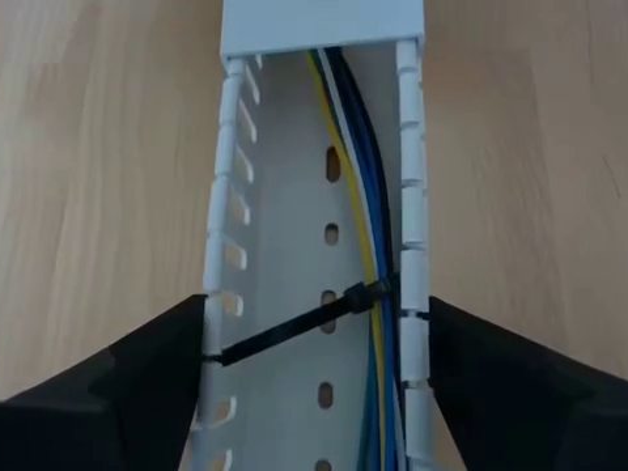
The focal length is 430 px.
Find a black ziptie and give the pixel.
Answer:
[308,321]

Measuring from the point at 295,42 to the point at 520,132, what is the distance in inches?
3.16

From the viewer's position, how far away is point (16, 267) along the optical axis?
145 mm

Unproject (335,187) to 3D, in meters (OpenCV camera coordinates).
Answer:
(0.007, -0.016, 0.143)

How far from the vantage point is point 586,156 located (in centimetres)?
14.1

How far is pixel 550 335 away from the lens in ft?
0.421

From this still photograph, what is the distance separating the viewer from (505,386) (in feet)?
0.246

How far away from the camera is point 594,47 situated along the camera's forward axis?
15.1 centimetres

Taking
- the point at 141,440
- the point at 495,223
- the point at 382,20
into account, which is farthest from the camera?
the point at 495,223

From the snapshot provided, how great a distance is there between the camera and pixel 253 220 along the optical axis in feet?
0.462

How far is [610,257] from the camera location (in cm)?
13.3

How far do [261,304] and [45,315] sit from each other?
7.7 cm

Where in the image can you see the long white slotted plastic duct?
(230, 249)

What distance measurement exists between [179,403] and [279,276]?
0.061 meters

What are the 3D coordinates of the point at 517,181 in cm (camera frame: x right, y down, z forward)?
(6.5, -1.7, 14.1)

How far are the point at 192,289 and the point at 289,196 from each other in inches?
1.77

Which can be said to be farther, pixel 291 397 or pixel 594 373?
pixel 291 397

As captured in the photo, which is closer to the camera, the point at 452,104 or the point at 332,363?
the point at 332,363

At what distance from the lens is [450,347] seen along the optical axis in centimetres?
9.2
